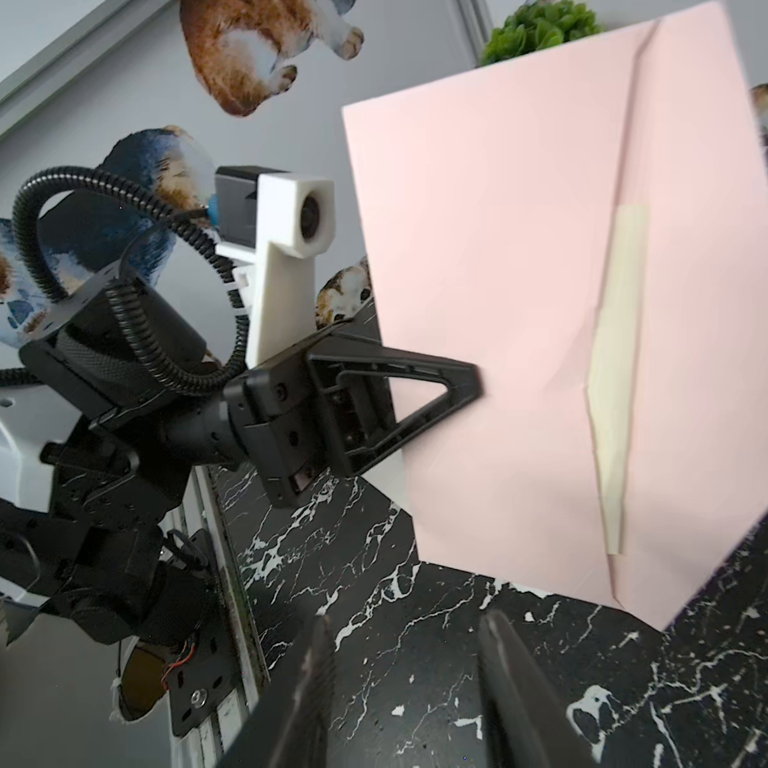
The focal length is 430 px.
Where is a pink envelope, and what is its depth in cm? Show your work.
Location: (500, 158)
Edge pixels: (521, 57), (657, 627)
Apparent size = sqrt((657 - 521)^2 + (627 - 57)^2) = 586 px
Actual size ≈ 21.7 cm
Depth = focal length * actual size / apparent size = 430 * 21.7 / 586 = 15.9 cm
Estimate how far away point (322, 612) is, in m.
0.379
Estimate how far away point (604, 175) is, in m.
0.141
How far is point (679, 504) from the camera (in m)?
0.166
